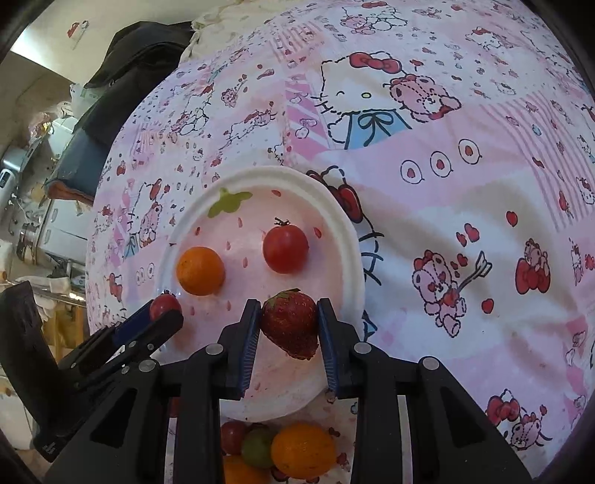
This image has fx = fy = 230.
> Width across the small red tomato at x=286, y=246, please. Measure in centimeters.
3.2 cm
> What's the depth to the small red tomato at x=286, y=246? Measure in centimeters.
15.1 cm
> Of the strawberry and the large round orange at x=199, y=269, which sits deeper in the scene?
the large round orange
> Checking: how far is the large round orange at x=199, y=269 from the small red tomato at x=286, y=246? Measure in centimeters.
7.8 cm
